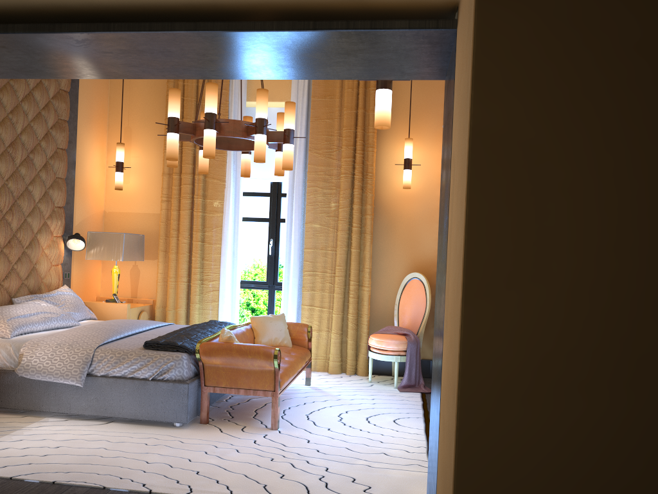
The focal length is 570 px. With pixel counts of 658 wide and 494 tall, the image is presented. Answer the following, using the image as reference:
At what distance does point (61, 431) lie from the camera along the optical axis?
3.87 meters

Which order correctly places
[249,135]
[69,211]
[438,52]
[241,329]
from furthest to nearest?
[69,211]
[241,329]
[249,135]
[438,52]

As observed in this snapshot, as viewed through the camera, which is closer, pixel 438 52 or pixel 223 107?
pixel 438 52

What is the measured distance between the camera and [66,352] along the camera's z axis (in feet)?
13.7

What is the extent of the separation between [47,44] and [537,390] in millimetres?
2293

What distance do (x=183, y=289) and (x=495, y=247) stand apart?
5.32 meters

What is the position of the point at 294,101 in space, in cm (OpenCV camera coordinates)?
(-38, -175, 633)

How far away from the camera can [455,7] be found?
6.77 ft

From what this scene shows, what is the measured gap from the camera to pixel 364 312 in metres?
6.15

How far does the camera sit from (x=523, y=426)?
148cm

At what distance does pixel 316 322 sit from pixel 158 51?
13.8 ft

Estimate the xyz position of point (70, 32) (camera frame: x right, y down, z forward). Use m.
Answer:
(-1.01, -0.89, 2.23)

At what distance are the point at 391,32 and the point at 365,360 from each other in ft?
14.6

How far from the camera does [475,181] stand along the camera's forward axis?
1.49 meters

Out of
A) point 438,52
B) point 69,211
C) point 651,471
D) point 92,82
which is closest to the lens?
point 651,471

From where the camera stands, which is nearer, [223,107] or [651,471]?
[651,471]

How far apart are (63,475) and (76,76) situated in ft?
6.98

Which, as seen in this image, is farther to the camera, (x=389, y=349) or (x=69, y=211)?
(x=69, y=211)

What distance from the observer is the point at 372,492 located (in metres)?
3.09

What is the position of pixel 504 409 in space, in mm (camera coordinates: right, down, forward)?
(456, 391, 1482)

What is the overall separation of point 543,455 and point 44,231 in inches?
207

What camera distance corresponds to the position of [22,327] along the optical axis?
4.54m

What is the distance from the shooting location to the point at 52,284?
5.65 meters
